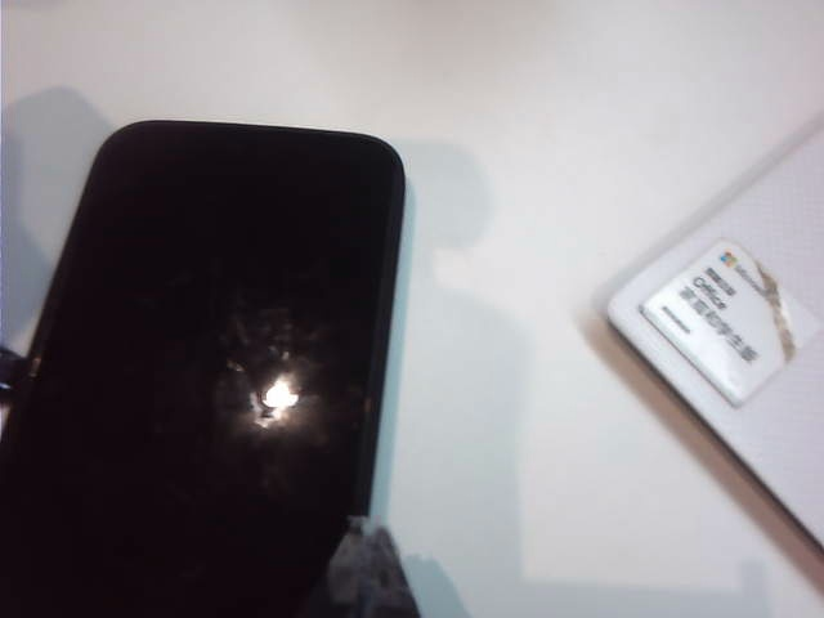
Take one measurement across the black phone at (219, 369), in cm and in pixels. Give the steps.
Real size ≈ 8.4 cm
Edge pixels: (16, 369), (384, 369)
Size in the image = 384 - 16 = 368 px
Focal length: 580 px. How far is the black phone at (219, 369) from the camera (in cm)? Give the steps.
Distance from the camera = focal length · real size / size in the image = 580 · 8.4 / 368 = 13.2 cm
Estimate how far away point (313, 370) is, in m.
0.130
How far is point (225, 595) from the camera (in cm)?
11.5
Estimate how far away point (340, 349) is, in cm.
13.1
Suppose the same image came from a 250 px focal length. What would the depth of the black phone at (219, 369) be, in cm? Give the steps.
Distance from the camera = focal length · real size / size in the image = 250 · 8.4 / 368 = 5.7 cm
